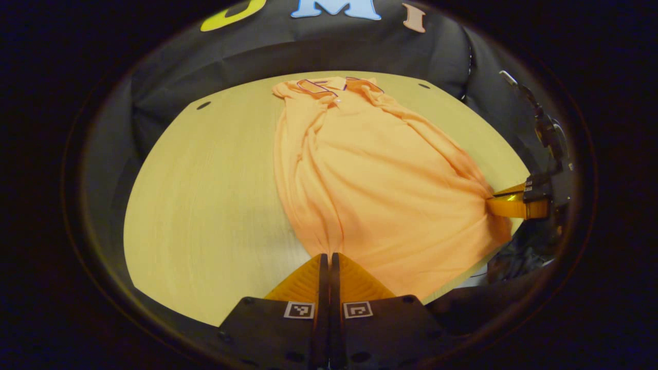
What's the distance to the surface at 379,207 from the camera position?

approx. 172 mm

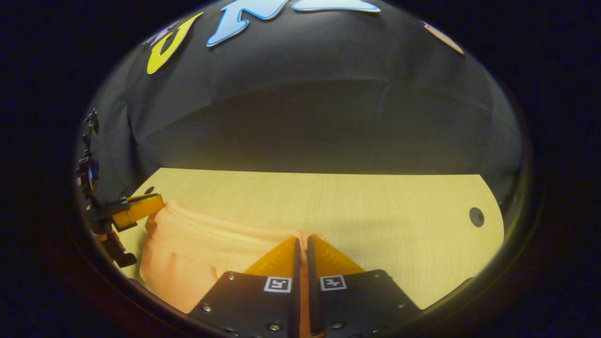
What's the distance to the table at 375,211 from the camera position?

approx. 191 mm

